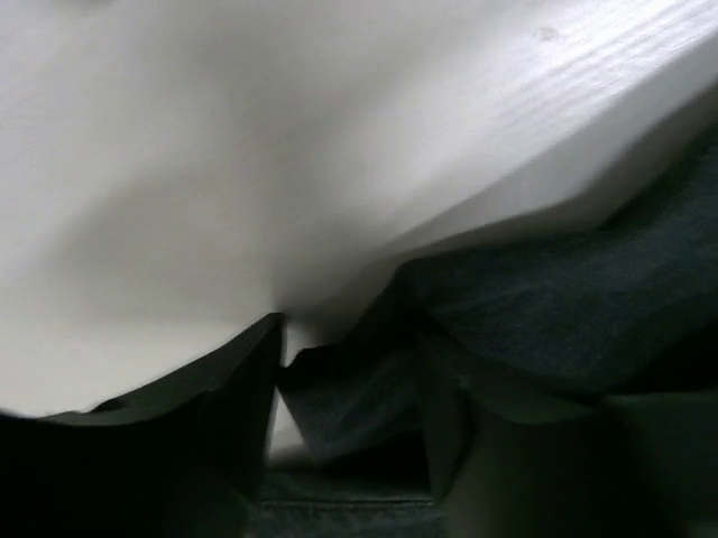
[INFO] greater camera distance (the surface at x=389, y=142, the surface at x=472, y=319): The surface at x=472, y=319.
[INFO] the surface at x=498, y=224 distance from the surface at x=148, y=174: 4 inches.
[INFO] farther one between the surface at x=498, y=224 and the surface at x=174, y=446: The surface at x=498, y=224.
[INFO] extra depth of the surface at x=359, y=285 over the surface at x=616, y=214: 1 inch.
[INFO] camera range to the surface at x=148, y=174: 5 inches.
